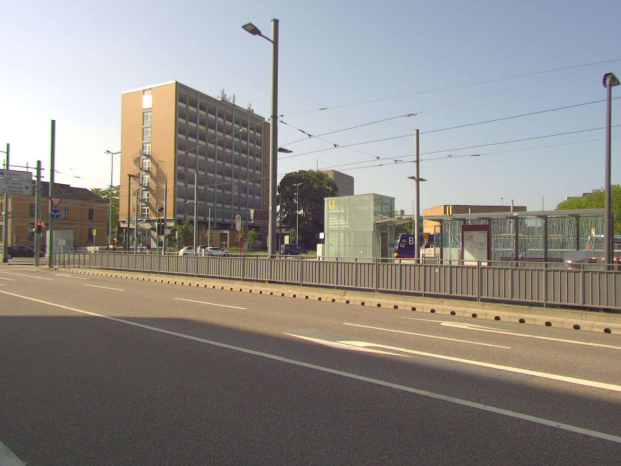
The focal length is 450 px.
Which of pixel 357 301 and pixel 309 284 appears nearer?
pixel 357 301

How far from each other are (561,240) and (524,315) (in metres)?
11.4

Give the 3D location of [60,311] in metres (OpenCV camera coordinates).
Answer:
(-5.25, 1.61, 9.57)

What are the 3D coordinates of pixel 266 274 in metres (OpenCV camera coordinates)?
(-1.47, 1.38, 15.39)

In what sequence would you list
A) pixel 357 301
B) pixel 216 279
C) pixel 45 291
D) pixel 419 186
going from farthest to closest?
pixel 419 186
pixel 216 279
pixel 45 291
pixel 357 301

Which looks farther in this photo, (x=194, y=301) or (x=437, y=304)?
(x=194, y=301)

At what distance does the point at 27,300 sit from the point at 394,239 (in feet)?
67.7

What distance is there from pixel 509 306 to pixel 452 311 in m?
1.21

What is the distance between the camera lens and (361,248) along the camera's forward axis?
2621cm

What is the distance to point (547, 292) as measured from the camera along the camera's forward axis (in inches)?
379

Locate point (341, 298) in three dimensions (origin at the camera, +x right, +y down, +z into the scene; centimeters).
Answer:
(85, 178, 1266)

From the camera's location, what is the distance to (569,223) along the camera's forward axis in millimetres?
19053

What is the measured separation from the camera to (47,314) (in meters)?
9.21

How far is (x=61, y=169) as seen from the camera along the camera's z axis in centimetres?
3130

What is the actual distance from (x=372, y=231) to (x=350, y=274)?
13013mm

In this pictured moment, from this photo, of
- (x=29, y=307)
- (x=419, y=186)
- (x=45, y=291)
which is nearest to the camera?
(x=29, y=307)

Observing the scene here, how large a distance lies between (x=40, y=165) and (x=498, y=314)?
104 feet

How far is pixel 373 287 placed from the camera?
41.2 ft

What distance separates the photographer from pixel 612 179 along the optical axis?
909 cm

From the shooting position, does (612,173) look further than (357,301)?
No

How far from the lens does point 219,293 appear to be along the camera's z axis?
14625 mm

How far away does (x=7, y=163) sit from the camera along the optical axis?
35669 millimetres

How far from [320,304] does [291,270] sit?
2704 millimetres
